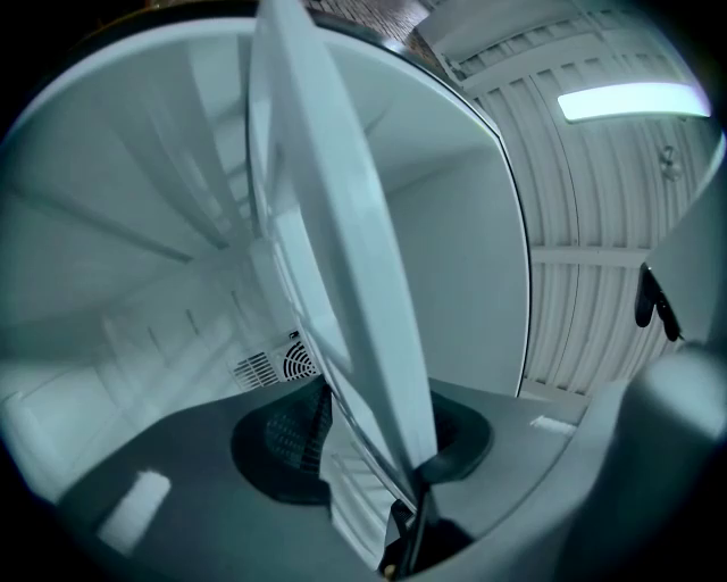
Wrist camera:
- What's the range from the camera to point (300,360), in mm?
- Looks like 209 millimetres.
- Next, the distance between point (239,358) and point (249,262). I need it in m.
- Best guess: 0.118 metres.
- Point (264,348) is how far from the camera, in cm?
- Around 18.8 centimetres.
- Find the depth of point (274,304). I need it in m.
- Maybe 0.195 metres.
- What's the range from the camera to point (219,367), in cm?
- 16.0 centimetres, roughly.
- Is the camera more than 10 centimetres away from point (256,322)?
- yes
